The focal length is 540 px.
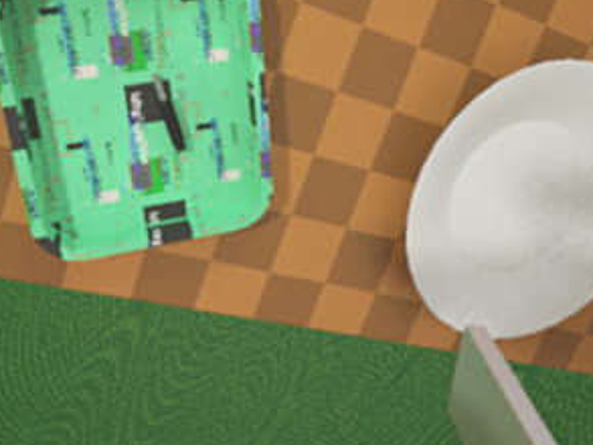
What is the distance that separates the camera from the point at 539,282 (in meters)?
0.485

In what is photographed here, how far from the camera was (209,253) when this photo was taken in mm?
379

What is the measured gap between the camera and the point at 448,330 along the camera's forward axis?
48.6cm

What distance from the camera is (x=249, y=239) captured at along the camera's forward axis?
386 millimetres

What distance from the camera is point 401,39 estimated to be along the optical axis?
364mm

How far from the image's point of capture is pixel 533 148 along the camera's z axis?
0.434 m

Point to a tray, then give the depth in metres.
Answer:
(110,100), 0.311 metres

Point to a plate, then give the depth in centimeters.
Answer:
[533,199], 45.5 centimeters

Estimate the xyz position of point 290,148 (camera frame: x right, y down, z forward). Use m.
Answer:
(-0.006, -0.052, 0.368)

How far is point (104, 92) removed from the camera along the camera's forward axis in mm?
308

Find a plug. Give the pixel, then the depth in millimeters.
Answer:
[168, 116], 318 millimeters

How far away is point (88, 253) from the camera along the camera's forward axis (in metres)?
0.327
